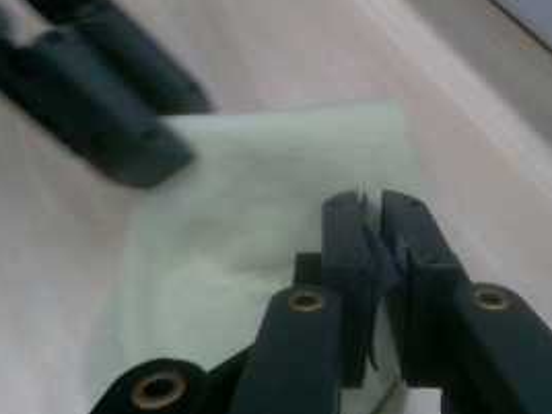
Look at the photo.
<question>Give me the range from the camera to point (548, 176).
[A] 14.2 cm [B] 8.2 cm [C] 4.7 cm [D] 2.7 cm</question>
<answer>A</answer>
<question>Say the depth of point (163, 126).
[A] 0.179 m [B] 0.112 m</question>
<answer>B</answer>
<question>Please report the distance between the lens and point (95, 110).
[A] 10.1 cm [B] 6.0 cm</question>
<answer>A</answer>
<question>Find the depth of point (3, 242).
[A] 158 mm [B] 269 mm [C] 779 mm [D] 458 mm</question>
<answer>A</answer>
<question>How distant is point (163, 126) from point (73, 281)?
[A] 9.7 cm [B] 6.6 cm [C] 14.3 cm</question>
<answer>B</answer>
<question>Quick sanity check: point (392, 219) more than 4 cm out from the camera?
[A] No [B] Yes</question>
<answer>B</answer>
